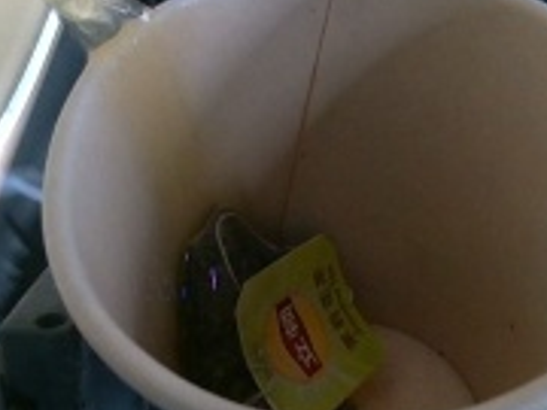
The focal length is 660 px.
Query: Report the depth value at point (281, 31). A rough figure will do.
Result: ~10 centimetres
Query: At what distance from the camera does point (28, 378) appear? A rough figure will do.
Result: ~7 centimetres
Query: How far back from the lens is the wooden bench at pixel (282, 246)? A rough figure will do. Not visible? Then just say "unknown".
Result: unknown
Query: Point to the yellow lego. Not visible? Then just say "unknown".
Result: unknown
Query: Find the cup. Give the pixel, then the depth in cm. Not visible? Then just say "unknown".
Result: (436, 144), 11 centimetres
